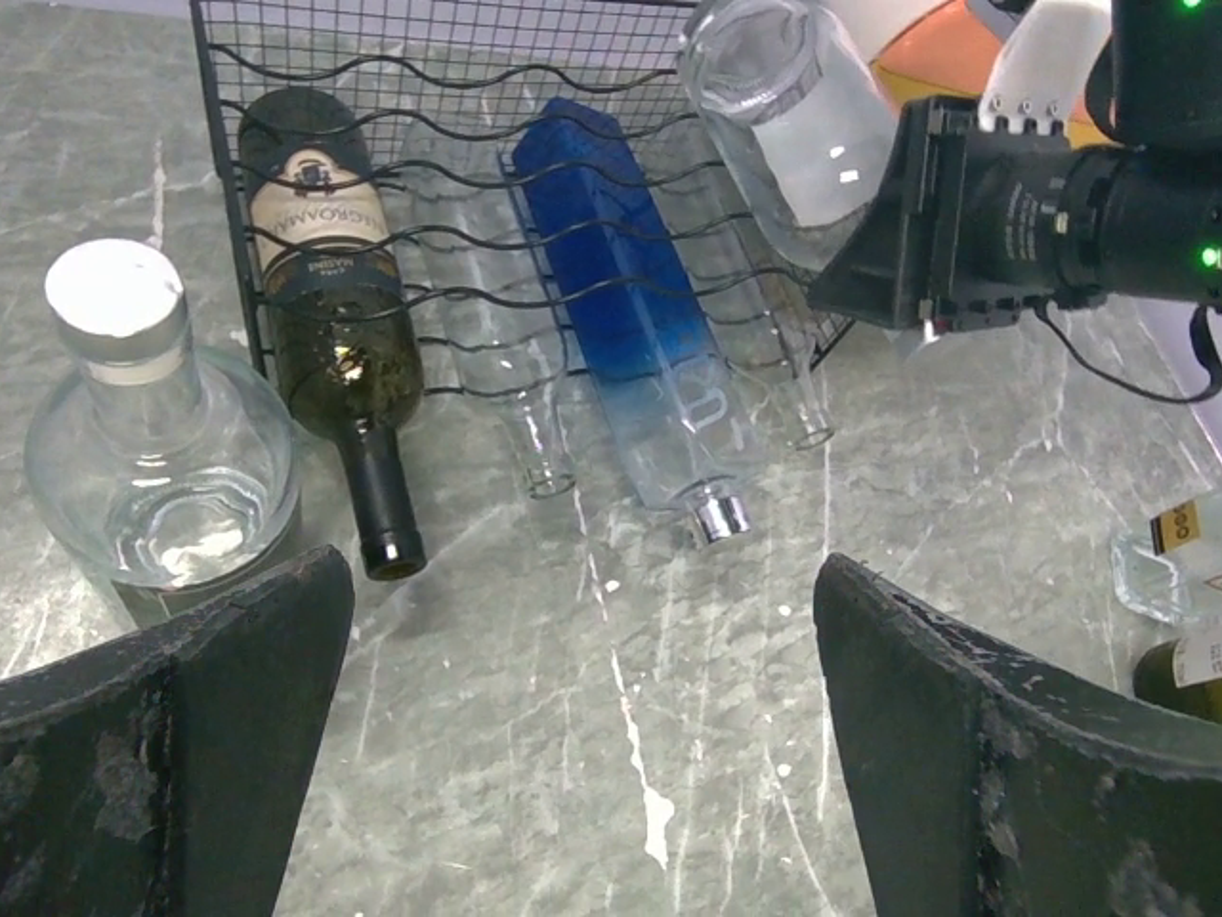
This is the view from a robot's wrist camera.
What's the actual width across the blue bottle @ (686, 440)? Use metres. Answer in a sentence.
A grasp on the blue bottle @ (686, 440) requires a jaw opening of about 0.077 m.
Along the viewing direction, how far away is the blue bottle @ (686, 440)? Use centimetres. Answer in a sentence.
The blue bottle @ (686, 440) has a depth from the camera of 45.6 cm.
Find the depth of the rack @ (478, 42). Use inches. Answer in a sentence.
The depth of the rack @ (478, 42) is 25.5 in.
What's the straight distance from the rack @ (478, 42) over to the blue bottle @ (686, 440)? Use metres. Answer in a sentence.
As the crow flies, the rack @ (478, 42) to the blue bottle @ (686, 440) is 0.402 m.
